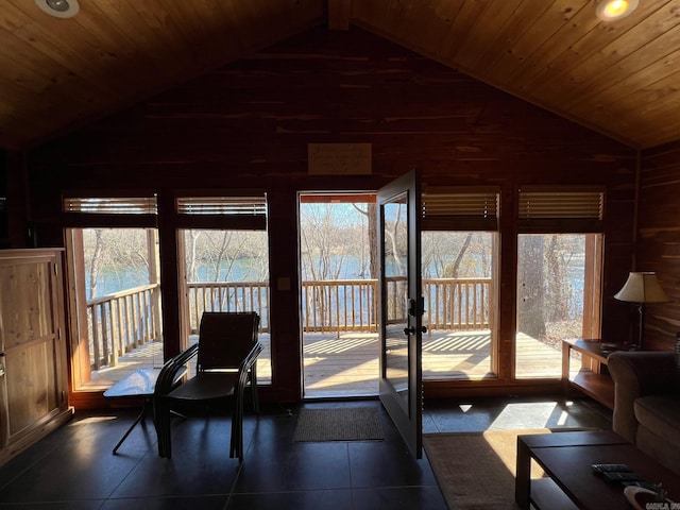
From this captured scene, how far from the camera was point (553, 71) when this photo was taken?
2711 millimetres

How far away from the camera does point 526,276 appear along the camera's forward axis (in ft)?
11.4

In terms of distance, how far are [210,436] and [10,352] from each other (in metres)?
1.51

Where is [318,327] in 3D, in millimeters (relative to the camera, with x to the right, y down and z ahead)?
(-321, 1072, 5379)

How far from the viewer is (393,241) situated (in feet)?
9.45

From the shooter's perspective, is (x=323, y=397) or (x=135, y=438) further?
(x=323, y=397)

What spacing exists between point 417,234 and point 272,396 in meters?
2.03

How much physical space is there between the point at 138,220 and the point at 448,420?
3120 mm

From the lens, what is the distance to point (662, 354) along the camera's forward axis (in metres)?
2.50

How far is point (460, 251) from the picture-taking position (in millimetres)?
5039

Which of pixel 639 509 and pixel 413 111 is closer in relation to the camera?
pixel 639 509

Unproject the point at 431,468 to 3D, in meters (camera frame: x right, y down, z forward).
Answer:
(0.59, 1.37, 2.36)

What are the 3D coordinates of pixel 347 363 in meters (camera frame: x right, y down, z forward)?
(0.09, 1.28, 4.28)

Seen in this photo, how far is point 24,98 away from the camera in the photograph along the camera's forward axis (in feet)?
8.18

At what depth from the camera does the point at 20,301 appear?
2.64 m

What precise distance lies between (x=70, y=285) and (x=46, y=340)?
0.56 meters

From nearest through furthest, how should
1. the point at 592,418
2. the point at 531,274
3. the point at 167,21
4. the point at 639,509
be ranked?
the point at 639,509 < the point at 167,21 < the point at 592,418 < the point at 531,274

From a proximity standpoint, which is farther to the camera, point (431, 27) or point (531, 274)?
point (531, 274)

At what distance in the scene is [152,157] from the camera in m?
3.14

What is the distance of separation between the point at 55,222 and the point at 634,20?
434 cm

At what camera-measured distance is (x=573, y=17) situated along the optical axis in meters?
2.17

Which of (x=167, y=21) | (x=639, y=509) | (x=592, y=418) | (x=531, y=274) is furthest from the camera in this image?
(x=531, y=274)

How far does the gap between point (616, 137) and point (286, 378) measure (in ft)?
11.9
